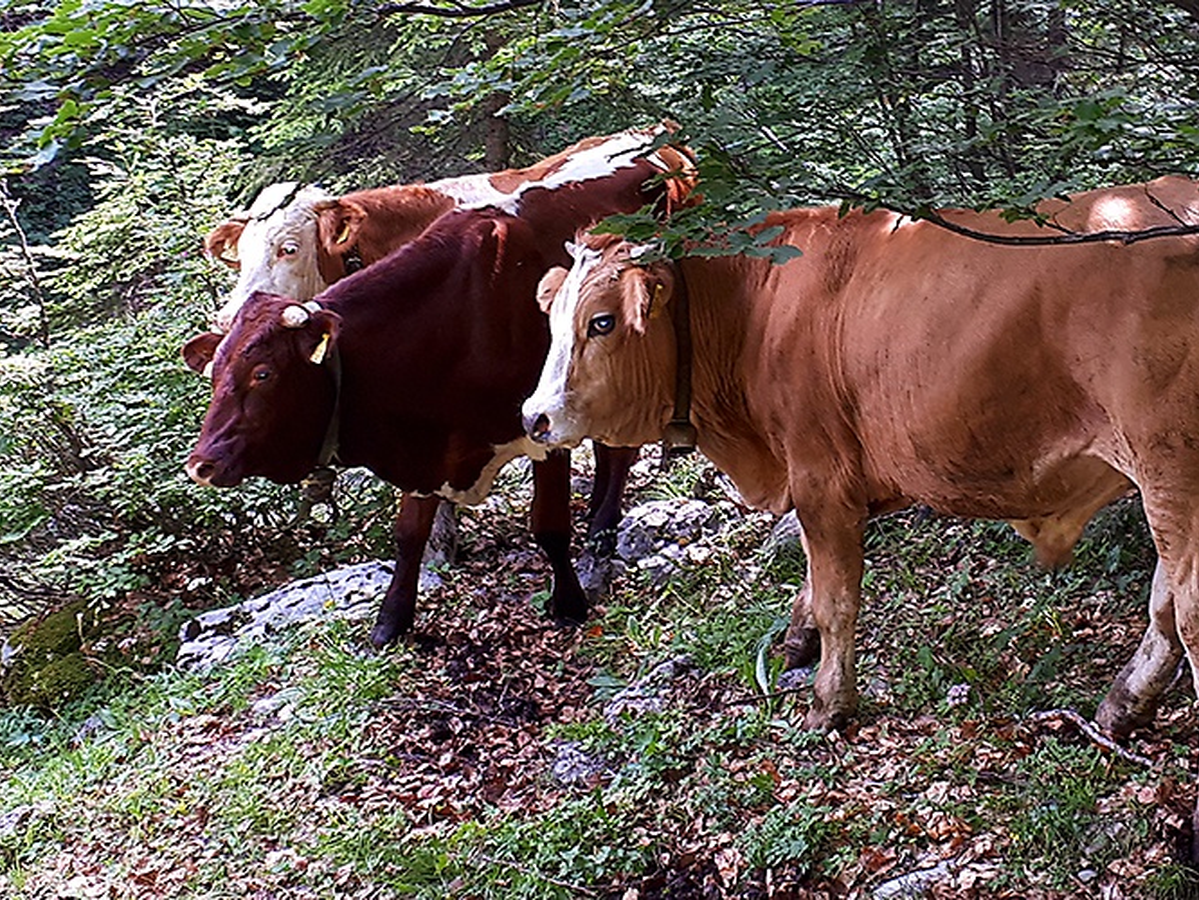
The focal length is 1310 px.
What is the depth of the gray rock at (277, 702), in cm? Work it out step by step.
Opposite edges: (253, 716), (304, 693)
Actual size ~ 29.3 cm
Size in pixels = sqrt((304 - 253)**2 + (716 - 693)**2) = 56 px
Distance = focal length * actual size / size in pixels = 1310 * 29.3 / 56 = 685.4 cm
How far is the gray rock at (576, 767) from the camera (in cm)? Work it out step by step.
Opposite edges: (550, 768), (608, 768)
Actual size ~ 25.5 cm
Size in pixels = 608 - 550 = 58 px
Distance = focal length * actual size / size in pixels = 1310 * 25.5 / 58 = 575.9 cm
